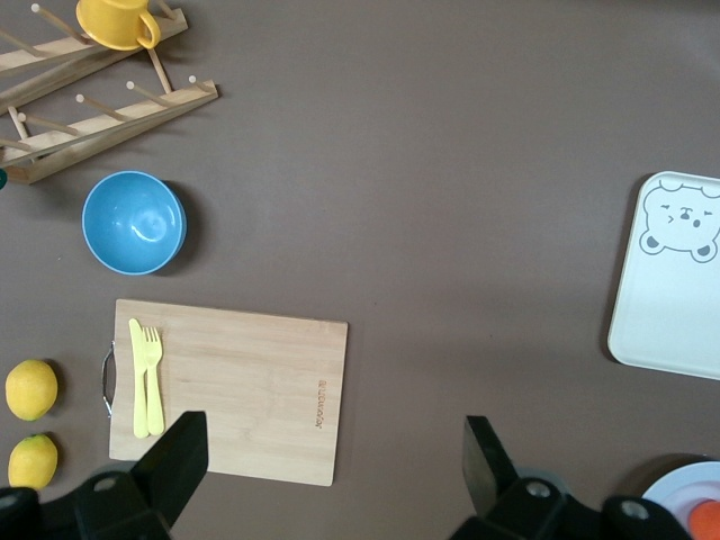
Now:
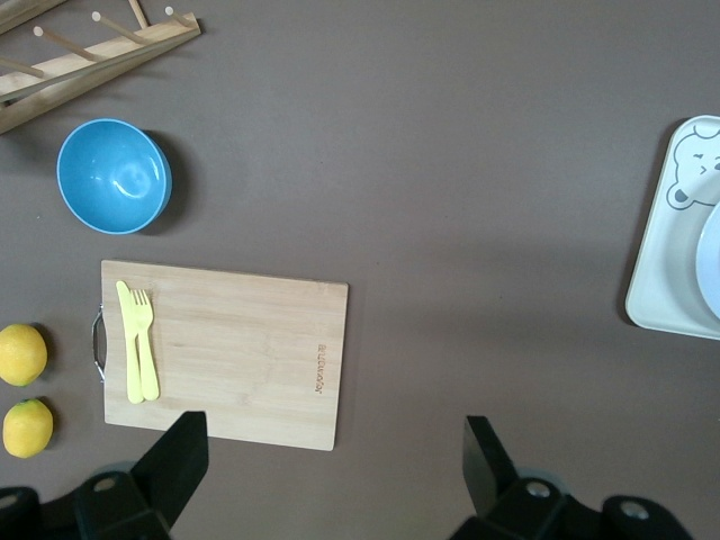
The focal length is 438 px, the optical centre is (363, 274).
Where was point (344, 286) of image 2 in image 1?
[344, 324]
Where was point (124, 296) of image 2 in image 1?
[135, 333]
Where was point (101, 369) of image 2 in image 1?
[109, 404]
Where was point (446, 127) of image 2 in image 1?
[437, 180]
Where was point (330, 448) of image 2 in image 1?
[328, 483]
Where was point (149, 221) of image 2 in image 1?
[163, 263]
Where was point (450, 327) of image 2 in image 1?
[444, 364]
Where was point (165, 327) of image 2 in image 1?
[174, 364]
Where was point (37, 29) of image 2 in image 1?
[79, 96]
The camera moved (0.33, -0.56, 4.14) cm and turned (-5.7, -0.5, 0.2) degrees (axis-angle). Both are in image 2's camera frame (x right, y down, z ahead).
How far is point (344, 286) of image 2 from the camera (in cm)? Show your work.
Match in image 1: (344, 324)
Lens distortion: small
Without the rotation = (344, 324) rotated by (5.7, 0.5, -0.2) degrees = (348, 280)
Disparity in y = 280 - 286 = -6 px, too small to triangulate
Depth by eye ~ 56.4 cm
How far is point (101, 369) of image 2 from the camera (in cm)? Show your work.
Match in image 1: (109, 404)
Lens distortion: small
Without the rotation = (109, 404) rotated by (5.7, 0.5, -0.2) degrees = (120, 358)
Disparity in x = 120 - 101 = 19 px
Pixels from centre = 120 - 363 = -243 px
Depth = (focal length * move right - pixels from centre * move ahead) / disparity = (438 * 0.33 - (-243) * 4.14) / 19 = (144.54 - (-1006.02)) / 19 = 1150.56 / 19 = 60.6 cm
